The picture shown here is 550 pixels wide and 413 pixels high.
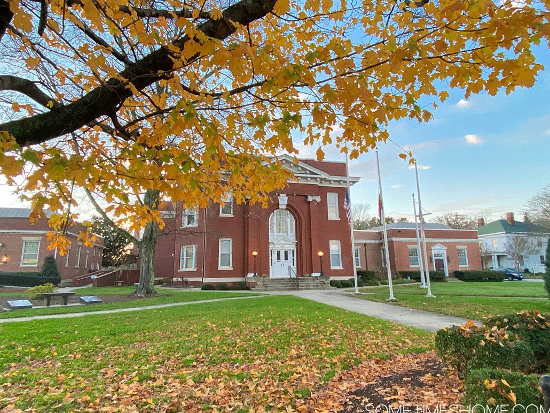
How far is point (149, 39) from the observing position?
3438mm

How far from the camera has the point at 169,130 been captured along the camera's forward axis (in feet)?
10.3

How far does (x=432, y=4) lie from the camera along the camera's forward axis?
3.02m

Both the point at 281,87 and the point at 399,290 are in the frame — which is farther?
the point at 399,290

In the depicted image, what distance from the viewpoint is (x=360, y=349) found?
18.3 ft

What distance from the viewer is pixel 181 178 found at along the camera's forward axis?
3.21m

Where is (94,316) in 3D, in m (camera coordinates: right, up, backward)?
(-5.73, -3.48, -9.64)

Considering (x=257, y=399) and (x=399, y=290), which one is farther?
(x=399, y=290)

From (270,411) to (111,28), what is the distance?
4.62 metres

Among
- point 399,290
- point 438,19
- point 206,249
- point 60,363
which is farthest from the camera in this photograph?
point 206,249

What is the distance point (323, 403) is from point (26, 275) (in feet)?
102

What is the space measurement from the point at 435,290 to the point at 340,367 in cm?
1674

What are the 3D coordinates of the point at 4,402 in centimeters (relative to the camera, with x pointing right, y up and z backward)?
(-324, -234, -362)

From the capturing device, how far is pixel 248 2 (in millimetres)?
3057

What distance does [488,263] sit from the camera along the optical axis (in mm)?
49481

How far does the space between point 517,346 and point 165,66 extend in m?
4.99

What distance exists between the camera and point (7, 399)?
12.1 feet

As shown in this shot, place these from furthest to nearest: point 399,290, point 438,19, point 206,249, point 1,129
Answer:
point 206,249, point 399,290, point 1,129, point 438,19

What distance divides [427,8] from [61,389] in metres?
6.23

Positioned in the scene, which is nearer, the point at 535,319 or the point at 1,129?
the point at 1,129

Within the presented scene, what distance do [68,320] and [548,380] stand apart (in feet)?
34.5

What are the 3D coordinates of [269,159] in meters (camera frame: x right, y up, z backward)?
(-0.08, 0.74, -4.84)

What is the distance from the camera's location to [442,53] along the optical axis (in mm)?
3114
